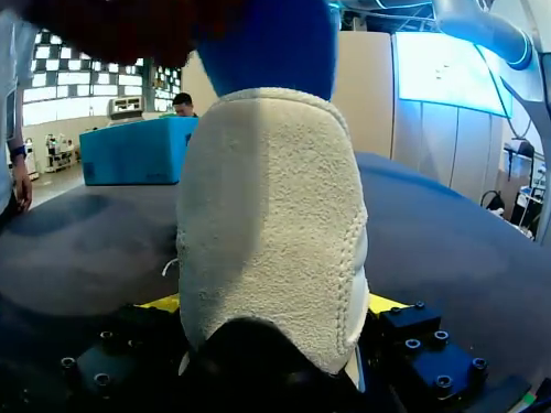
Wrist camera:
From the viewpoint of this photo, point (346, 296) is 6.6 centimeters away.
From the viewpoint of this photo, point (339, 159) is 7.0 centimeters away.
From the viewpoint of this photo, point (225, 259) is 6.6 centimeters away.
